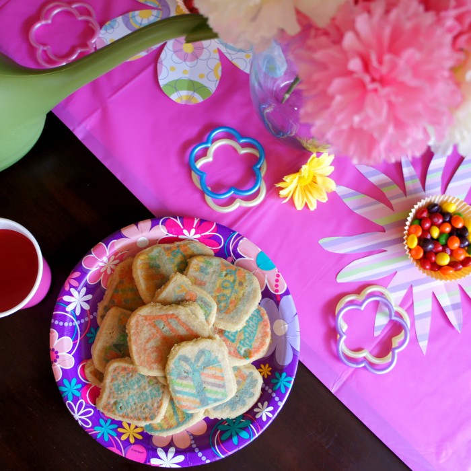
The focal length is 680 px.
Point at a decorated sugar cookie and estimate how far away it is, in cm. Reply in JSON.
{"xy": [160, 334], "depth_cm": 58.2}
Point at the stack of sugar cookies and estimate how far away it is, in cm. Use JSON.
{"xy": [178, 338], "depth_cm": 58.5}
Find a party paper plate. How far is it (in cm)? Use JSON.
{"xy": [86, 328], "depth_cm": 60.8}
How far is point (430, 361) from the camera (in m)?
0.630
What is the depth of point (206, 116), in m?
0.654
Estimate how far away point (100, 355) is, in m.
0.598
